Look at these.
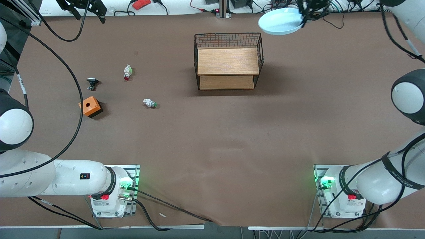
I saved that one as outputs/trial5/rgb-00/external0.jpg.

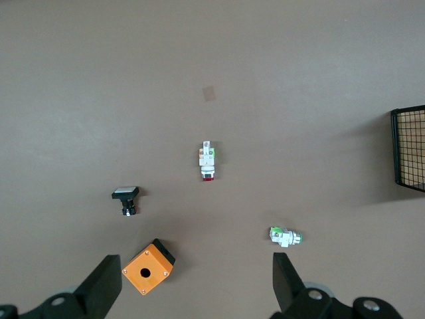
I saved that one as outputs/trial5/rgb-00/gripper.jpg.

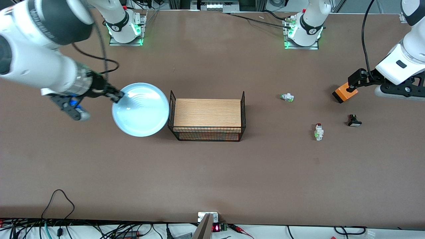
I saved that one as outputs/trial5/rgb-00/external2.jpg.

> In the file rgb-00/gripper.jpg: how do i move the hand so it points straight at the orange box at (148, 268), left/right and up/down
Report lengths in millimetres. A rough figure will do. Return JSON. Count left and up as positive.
{"left_mm": 127, "up_mm": -188}
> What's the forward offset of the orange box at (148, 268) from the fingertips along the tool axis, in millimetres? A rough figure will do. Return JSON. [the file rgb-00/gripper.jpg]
{"estimate_mm": 348}
